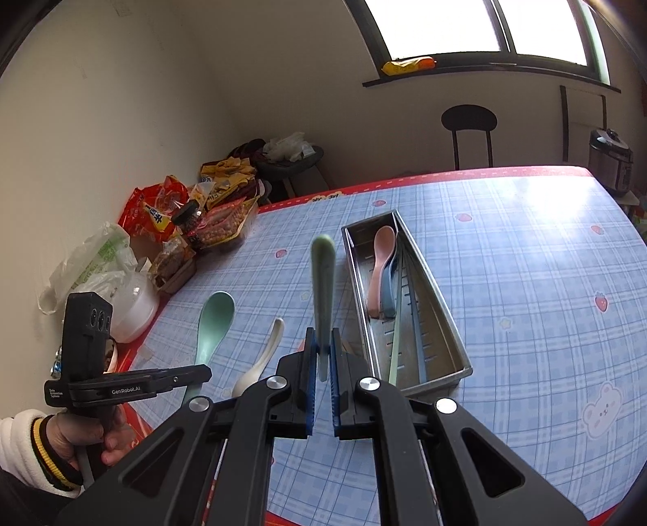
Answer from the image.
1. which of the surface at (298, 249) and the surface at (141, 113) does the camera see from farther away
The surface at (141, 113).
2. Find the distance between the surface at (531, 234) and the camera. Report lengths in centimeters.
28.9 cm.
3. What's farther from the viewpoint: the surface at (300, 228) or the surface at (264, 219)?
The surface at (264, 219).
